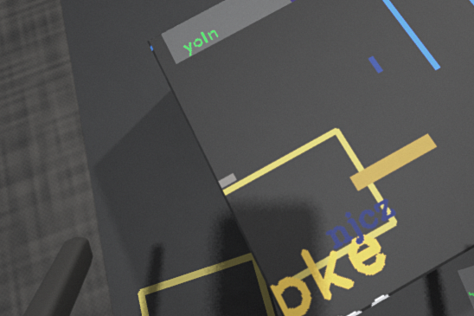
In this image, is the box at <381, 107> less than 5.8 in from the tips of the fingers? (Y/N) Y
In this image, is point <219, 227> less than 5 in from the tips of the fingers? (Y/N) Y
